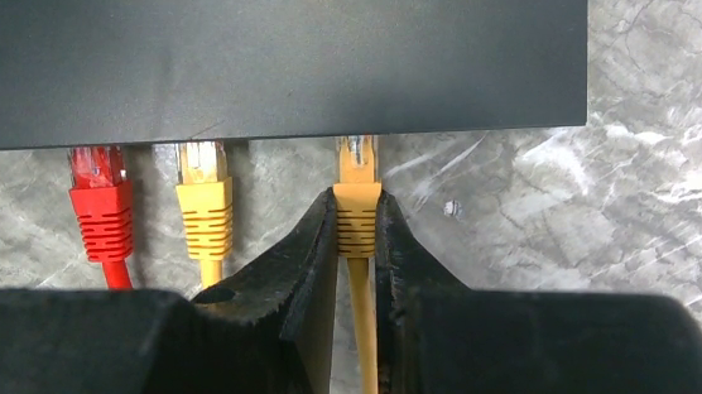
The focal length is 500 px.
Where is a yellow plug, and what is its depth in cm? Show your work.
Location: (206, 185)
Edges: (183, 214), (231, 214)
Size in the image = 231 - 183 = 48 px
Physical size: about 1.3 cm
Distance from the camera = focal length * physical size / size in the image = 500 * 1.3 / 48 = 13.5 cm
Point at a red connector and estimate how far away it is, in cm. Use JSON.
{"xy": [102, 190], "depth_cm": 13.5}
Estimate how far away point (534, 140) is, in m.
0.152
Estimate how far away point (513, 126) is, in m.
0.125
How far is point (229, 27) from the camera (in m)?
0.121
